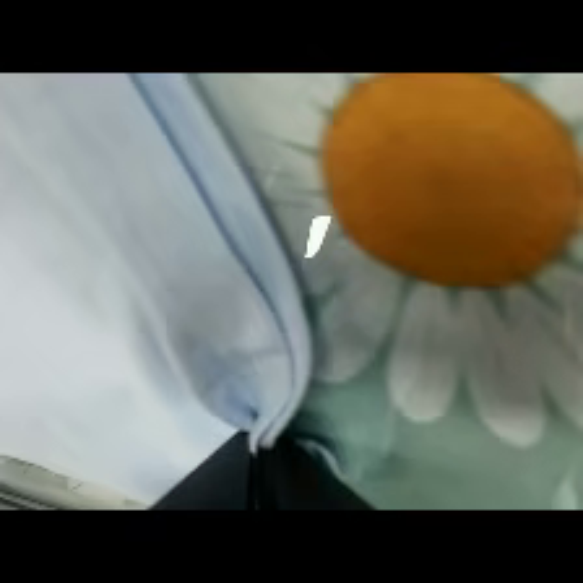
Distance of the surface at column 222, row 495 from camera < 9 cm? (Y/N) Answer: N
